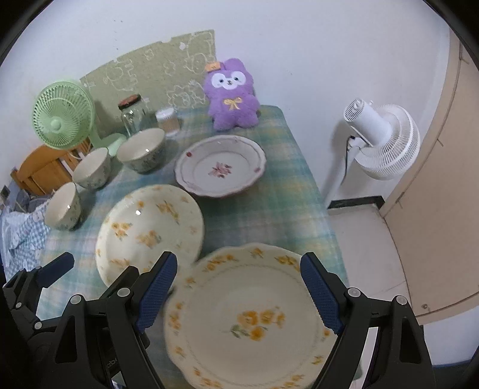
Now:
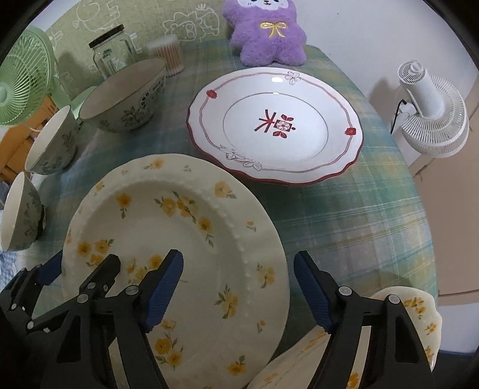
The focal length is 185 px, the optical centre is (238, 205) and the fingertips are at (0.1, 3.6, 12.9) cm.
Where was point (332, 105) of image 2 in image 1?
[254, 156]
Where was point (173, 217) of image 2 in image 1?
[163, 213]
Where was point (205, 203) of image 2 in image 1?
[176, 205]
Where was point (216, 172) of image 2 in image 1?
[183, 192]
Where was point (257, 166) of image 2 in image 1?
[201, 190]
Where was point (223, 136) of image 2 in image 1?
[191, 177]
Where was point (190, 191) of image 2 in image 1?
[171, 200]
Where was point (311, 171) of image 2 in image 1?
[225, 191]
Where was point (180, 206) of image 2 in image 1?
[166, 207]
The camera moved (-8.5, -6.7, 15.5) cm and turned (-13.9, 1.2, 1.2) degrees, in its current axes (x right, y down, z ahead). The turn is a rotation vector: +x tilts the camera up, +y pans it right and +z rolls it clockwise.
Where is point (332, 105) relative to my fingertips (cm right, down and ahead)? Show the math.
In image 1: (254, 156)
Lens distortion: too large to triangulate
Depth ≈ 16.8 cm
Right of the camera ≈ 10.7 cm
Down from the camera ≈ -11.3 cm
Offset = (right, down, depth) - fingertips = (10.7, -11.3, 16.8) - (0.1, 3.6, 12.9) = (10.6, -14.9, 3.9) cm
Between the fingers? no
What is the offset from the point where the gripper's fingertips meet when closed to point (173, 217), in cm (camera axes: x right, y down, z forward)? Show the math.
In image 1: (163, 213)
Lens distortion: small
Without the rotation = (163, 213) rotated by (13.9, -1.2, -1.2) degrees = (157, 169)
Parallax in y = 169 - 217 = -48 px
Pixels from centre = 169 - 205 = -36 px
Depth = (focal length · move down - pixels from centre · move ahead) / parallax = (185 · (-6.7) - (-36) · 15.5) / (-48) = (-1239.5 - (-558)) / (-48) = -681.5 / (-48) = 14.2 cm
Right of the camera ≈ -5.2 cm
Down from the camera ≈ 1.0 cm
Offset = (right, down, depth) - fingertips = (-5.2, 1.0, 14.2) - (0.1, 3.6, 12.9) = (-5.3, -2.6, 1.3) cm
Between the fingers? no
